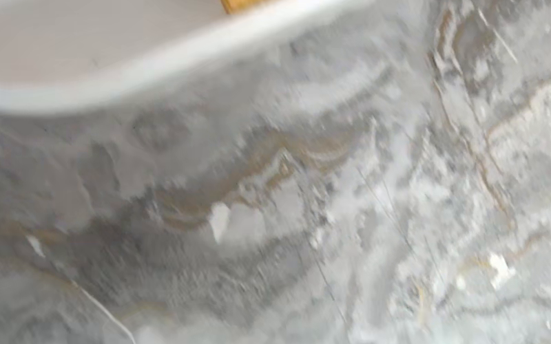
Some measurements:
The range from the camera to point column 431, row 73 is 18.0 cm.
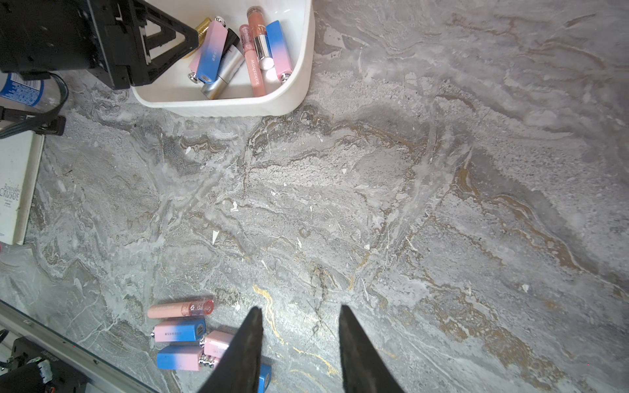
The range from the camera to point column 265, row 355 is 27.7 cm.
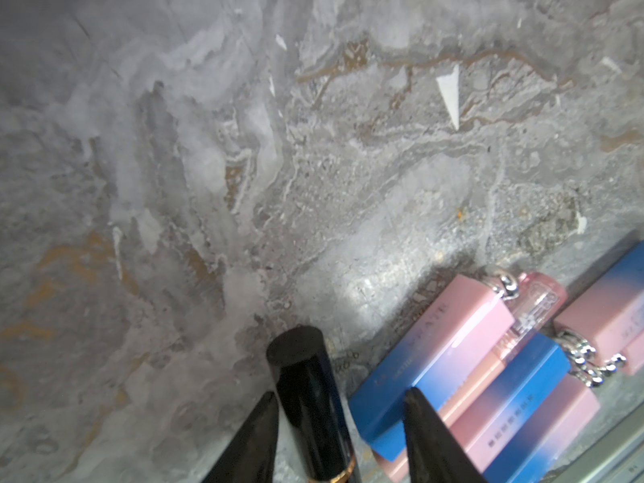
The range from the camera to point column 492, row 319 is 9.5 cm.
